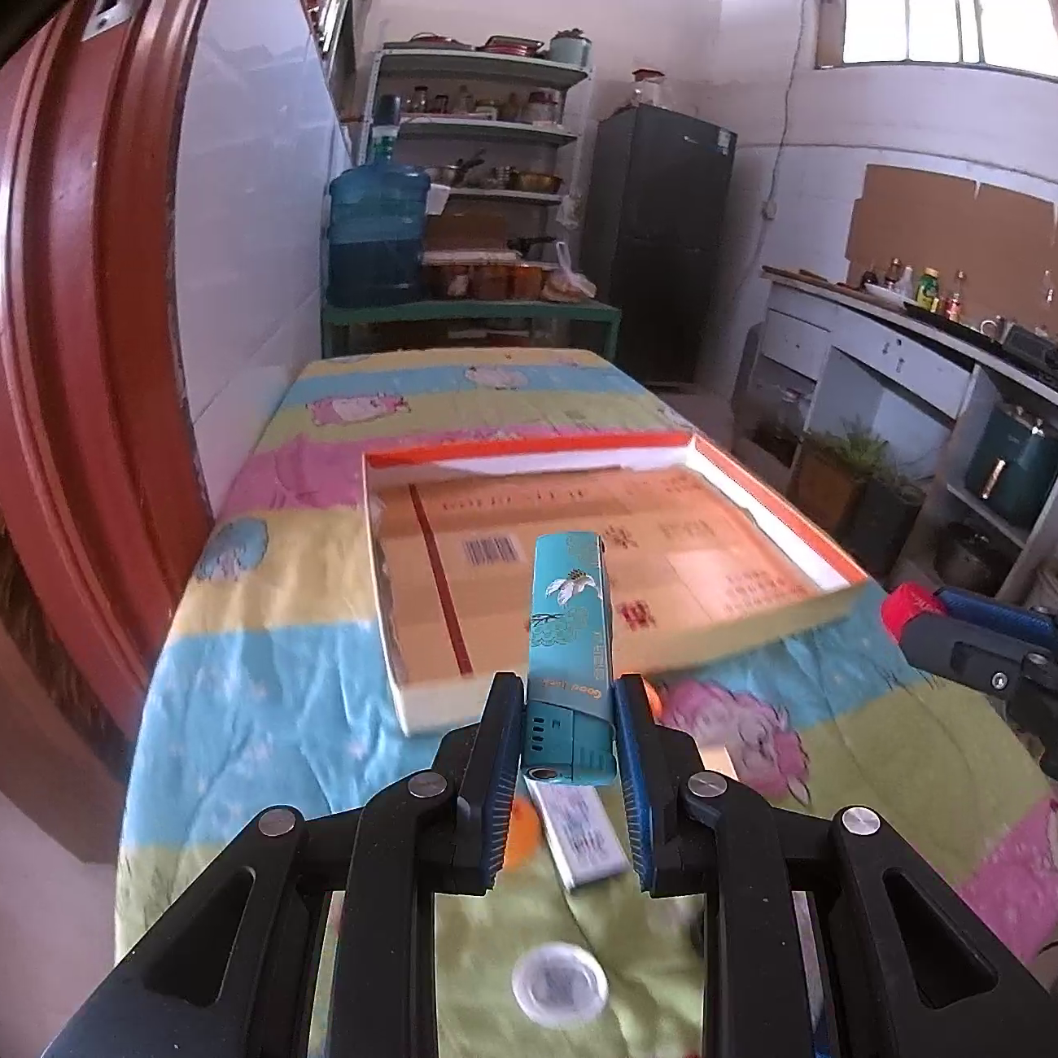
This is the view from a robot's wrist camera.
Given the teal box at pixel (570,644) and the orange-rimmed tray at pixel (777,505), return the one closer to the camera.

the teal box

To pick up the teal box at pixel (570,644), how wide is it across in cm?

2.1 cm

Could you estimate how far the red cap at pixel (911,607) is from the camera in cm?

14.3 cm

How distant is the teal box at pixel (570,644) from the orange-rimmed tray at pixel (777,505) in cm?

29.7 cm

